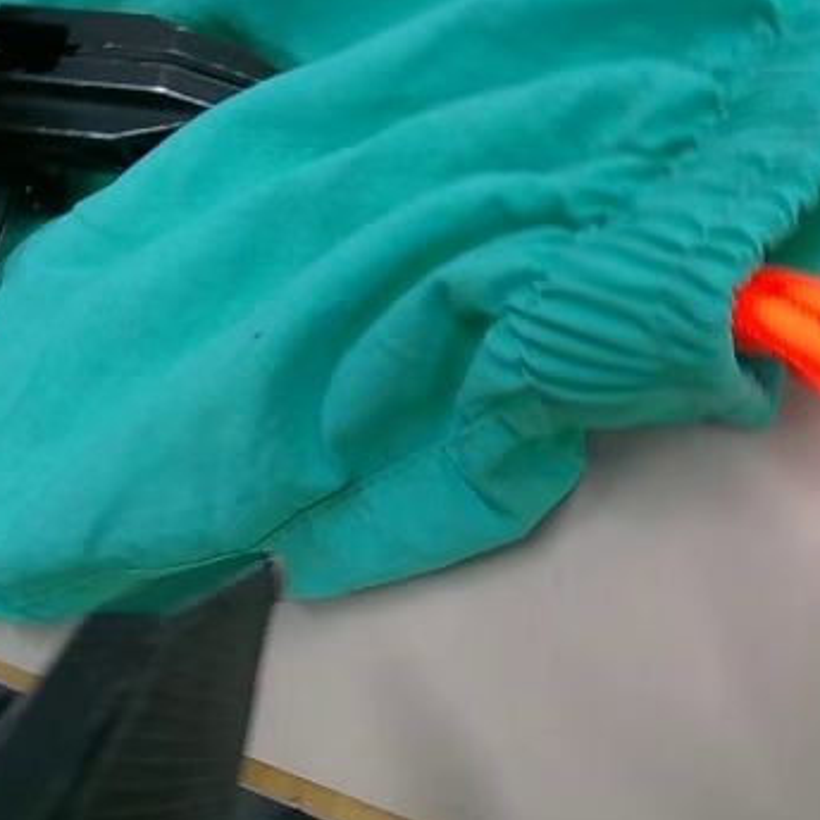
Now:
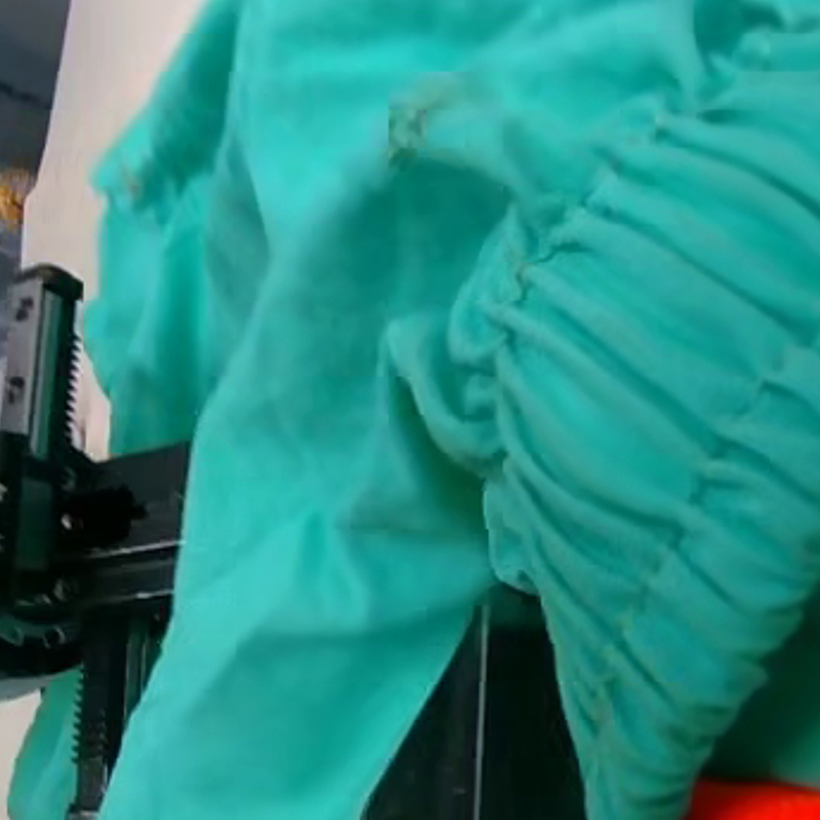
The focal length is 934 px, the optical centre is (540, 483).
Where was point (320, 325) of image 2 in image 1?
out of view
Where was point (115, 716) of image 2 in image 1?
out of view
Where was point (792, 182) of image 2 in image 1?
out of view
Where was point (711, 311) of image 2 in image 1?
out of view
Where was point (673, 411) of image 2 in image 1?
out of view
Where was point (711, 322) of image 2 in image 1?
out of view
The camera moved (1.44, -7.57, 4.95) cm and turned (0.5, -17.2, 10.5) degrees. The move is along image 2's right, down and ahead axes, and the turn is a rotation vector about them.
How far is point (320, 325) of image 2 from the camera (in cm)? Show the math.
Match in image 1: out of view, so can't triangulate
Estimated depth ≈ 10.4 cm
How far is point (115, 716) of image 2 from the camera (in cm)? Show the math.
Match in image 1: out of view, so can't triangulate
Estimated depth ≈ 17.8 cm
